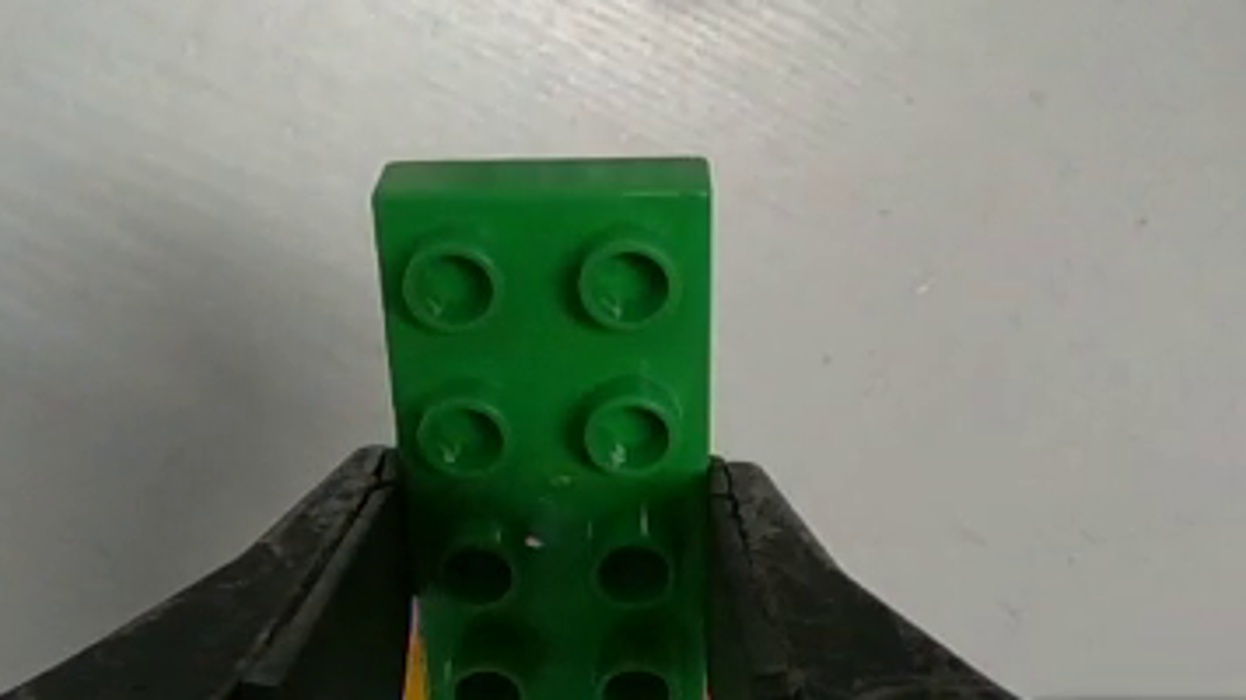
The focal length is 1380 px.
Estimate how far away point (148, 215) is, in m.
0.27
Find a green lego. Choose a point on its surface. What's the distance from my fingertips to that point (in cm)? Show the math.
Where the fingertips would meet: pixel (561, 490), depth ~ 14.9 cm
Green lego: pixel (540, 278), depth ~ 13.0 cm
Forward = object depth - fingertip depth = 13.0 - 14.9 = -1.9 cm
Right of the fingertips ~ -0.1 cm
Down from the fingertips ~ -2.2 cm
Straight-line distance = sqrt(forward**2 + right**2 + down**2) = sqrt((-1.9)**2 + (-0.1)**2 + (-2.2)**2) = 2.9 cm
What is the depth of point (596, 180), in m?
0.13
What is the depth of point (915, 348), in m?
0.31
